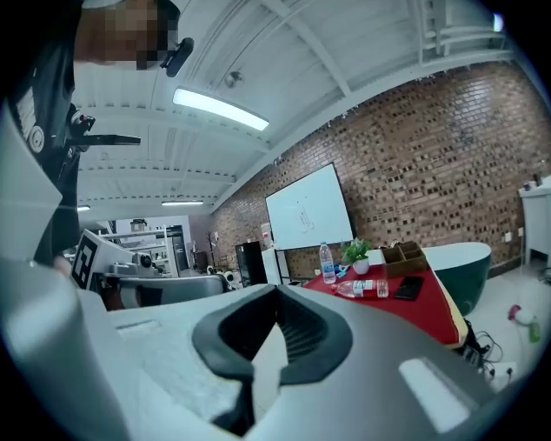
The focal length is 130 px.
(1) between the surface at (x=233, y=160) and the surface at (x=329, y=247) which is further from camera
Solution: the surface at (x=233, y=160)
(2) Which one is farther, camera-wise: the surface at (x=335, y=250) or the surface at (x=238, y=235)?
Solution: the surface at (x=238, y=235)
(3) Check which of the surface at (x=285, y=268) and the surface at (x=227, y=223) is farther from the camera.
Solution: the surface at (x=227, y=223)
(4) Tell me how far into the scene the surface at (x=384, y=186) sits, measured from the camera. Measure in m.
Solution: 1.23 m
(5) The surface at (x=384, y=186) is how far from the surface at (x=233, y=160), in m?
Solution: 3.03 m
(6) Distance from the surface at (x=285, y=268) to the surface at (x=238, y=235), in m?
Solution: 1.82 m
